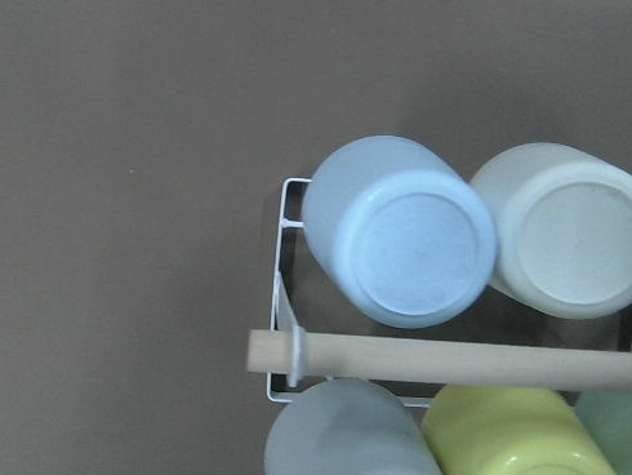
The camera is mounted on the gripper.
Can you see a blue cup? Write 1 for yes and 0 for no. 1
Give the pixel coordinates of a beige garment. The camera can't see the beige garment from here.
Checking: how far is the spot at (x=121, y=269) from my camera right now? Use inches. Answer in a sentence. The spot at (x=121, y=269) sits about 14 in away.
